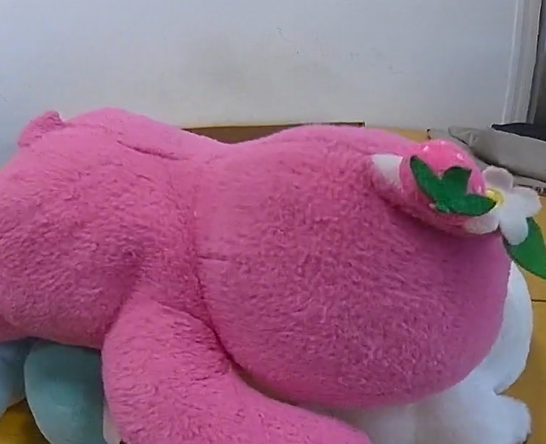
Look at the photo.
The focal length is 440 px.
Measured in 3D, the distance from the surface at <350, 0> to the surface at <324, 109> is 301 mm.
The distance from the camera to the surface at <449, 184> is 114 mm.
Measured from the camera, the closer of the surface at <350, 0> and the surface at <139, 391> is the surface at <139, 391>.
Of the pair the surface at <159, 309> and the surface at <372, 84>, the one farther out is the surface at <372, 84>.
